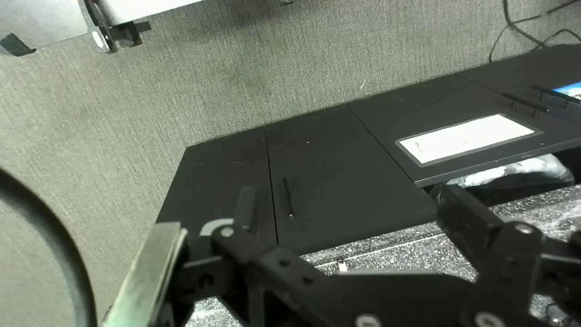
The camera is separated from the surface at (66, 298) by 167cm.
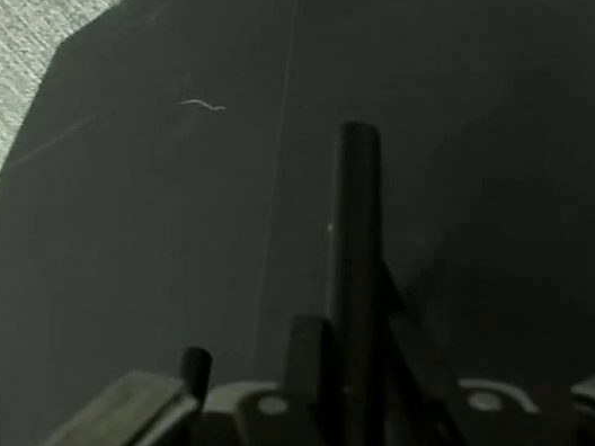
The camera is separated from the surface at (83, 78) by 66cm.
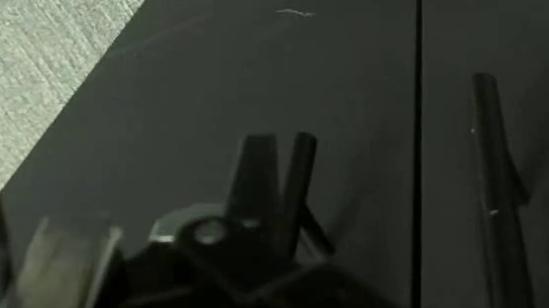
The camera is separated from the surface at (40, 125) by 114cm.
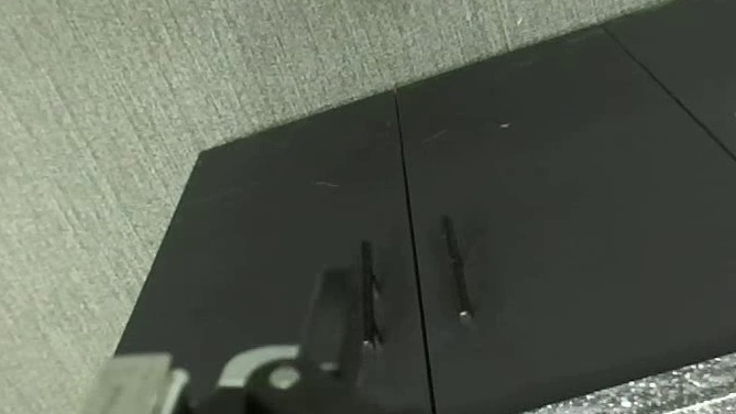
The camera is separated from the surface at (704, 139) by 79cm.
